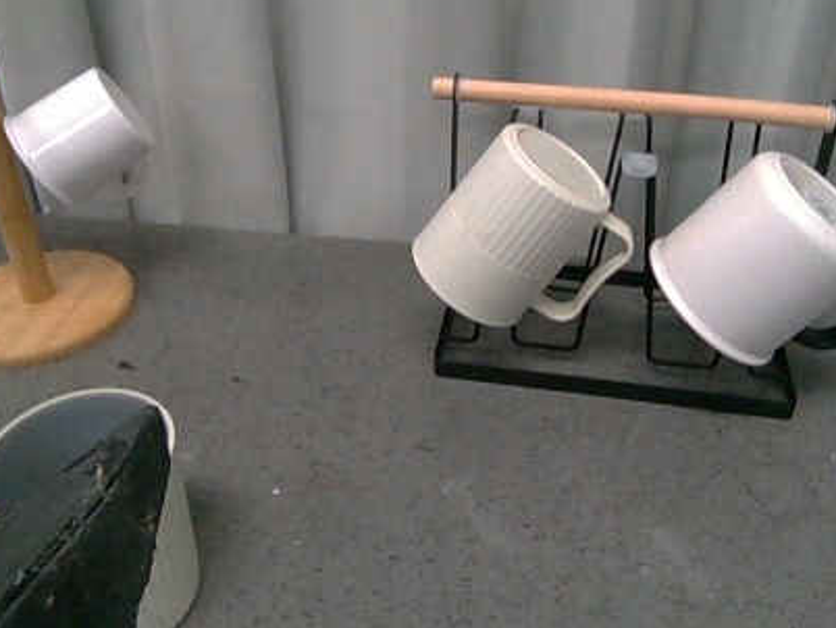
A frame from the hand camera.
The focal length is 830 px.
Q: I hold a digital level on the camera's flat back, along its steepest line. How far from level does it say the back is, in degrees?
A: 54°.
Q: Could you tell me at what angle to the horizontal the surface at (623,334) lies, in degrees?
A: 1°.
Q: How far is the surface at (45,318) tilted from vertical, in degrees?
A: 88°.
